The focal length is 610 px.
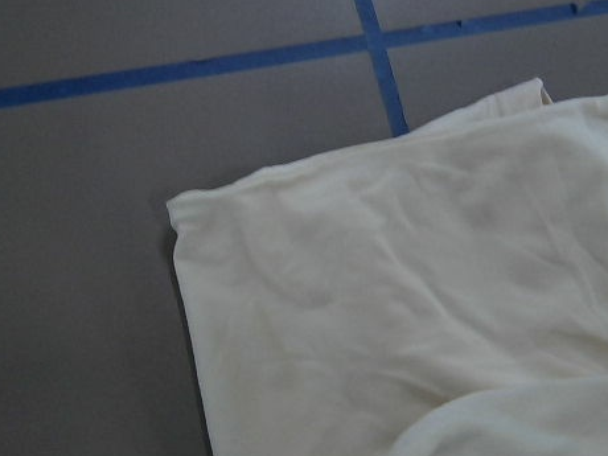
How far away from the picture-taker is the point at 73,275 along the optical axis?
0.295m

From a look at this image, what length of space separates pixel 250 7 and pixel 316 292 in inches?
6.45

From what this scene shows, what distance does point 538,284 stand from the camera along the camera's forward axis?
306 millimetres

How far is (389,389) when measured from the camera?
283 mm

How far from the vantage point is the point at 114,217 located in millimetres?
303

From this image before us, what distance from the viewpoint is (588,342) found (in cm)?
30.3

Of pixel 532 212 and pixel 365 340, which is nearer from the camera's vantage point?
pixel 365 340

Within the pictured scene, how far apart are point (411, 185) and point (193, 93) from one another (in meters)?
0.123

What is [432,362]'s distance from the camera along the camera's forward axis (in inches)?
11.27

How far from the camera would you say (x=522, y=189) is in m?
0.312

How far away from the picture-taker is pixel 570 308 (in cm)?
30.5

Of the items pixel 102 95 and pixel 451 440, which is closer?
pixel 451 440

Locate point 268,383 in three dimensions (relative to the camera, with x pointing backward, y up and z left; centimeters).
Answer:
(-28.2, -7.1, 1.6)

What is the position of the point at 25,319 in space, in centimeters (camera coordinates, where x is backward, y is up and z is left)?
(-28.8, -4.2, 12.8)

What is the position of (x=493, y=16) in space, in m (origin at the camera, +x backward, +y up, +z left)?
(-0.351, 0.123, -0.110)

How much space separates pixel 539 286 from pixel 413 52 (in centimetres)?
14.4

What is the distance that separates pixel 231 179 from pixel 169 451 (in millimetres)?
131

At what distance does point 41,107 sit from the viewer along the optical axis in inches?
12.27

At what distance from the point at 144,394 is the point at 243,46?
0.605ft

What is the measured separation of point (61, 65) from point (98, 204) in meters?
0.078

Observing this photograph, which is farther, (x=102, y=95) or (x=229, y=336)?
(x=102, y=95)
